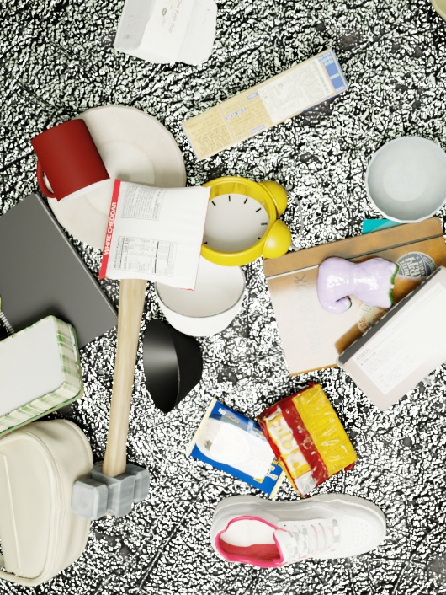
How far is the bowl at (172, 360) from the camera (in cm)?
102.3
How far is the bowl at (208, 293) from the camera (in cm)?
99.3
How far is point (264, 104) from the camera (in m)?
0.943
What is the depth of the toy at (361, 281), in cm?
98.4
